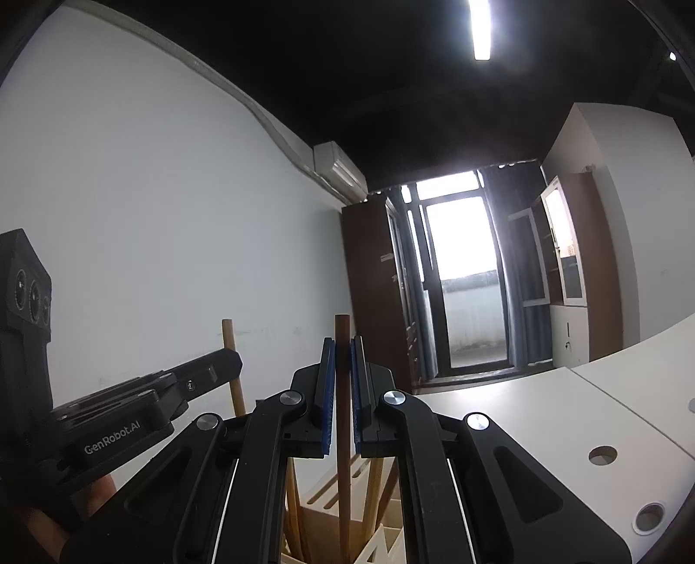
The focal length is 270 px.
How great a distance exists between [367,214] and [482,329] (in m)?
1.992

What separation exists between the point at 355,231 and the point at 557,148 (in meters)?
2.355

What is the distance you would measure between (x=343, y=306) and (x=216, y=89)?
1.816 meters

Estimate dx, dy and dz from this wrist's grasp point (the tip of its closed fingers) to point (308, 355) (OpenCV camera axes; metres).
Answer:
(-0.243, 0.394, 1.413)

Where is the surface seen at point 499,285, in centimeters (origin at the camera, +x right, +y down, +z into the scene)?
(181.1, 2.7, 285.0)

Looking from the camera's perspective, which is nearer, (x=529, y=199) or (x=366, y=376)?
(x=366, y=376)

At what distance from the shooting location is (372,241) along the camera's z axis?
2.282 meters

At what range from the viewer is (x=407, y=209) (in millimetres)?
3302

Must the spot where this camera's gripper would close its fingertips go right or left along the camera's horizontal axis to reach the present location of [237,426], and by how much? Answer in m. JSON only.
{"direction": "left", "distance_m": 0.035}

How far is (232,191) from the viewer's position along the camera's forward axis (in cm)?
114.0

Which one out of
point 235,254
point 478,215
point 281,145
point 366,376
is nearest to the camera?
point 366,376

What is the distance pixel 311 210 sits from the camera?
1897 mm

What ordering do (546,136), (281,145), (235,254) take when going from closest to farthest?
(235,254) → (281,145) → (546,136)

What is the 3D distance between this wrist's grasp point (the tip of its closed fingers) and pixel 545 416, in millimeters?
571

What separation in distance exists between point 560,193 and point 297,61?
228.5 centimetres

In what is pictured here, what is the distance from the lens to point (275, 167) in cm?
153.0

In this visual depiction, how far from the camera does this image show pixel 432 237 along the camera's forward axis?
10.505 ft

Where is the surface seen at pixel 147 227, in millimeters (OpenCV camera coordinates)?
(-676, -188, 695)

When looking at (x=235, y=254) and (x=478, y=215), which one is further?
(x=478, y=215)

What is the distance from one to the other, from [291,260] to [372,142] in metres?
1.742

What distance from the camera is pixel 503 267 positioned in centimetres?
268.9

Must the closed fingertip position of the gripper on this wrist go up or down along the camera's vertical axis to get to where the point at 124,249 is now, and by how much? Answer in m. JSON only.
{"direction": "up", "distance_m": 0.141}

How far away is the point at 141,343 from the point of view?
616mm

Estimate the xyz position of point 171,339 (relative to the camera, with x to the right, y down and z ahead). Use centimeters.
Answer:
(-59.0, 18.7, 73.3)

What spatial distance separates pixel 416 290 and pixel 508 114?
2276 millimetres

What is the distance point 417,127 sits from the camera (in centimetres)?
231.0

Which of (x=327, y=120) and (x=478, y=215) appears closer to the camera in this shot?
(x=327, y=120)
